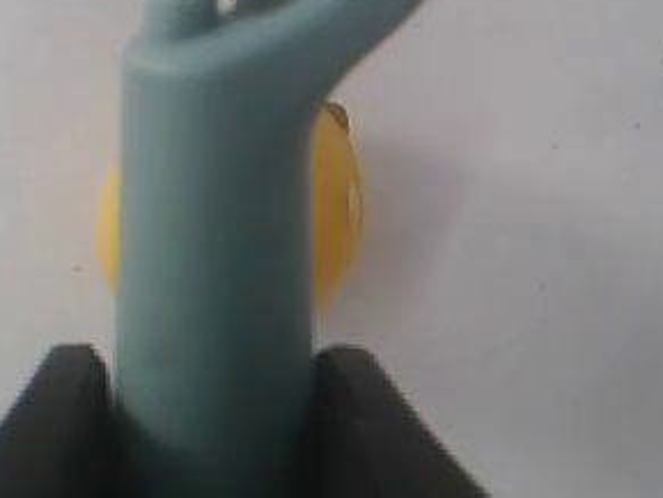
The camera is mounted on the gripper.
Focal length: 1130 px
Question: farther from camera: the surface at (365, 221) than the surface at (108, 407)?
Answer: yes

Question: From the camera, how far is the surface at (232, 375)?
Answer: about 10.7 centimetres

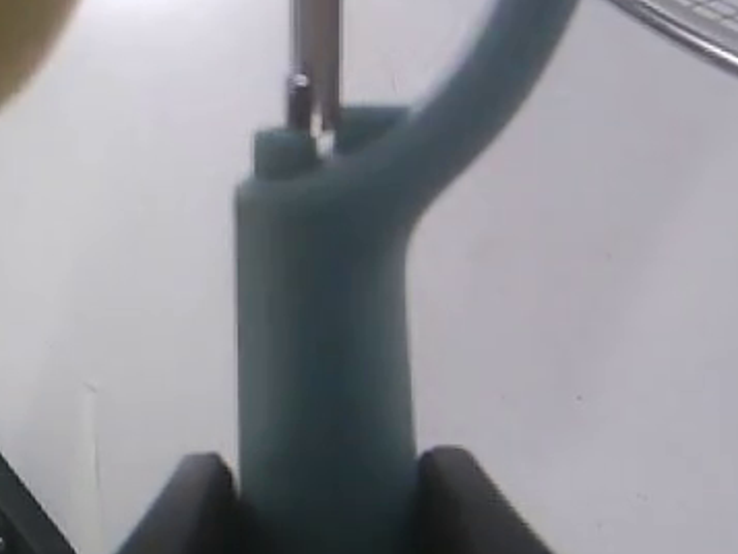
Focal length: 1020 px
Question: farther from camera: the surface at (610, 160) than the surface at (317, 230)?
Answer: yes

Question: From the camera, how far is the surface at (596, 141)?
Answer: about 28.6 centimetres

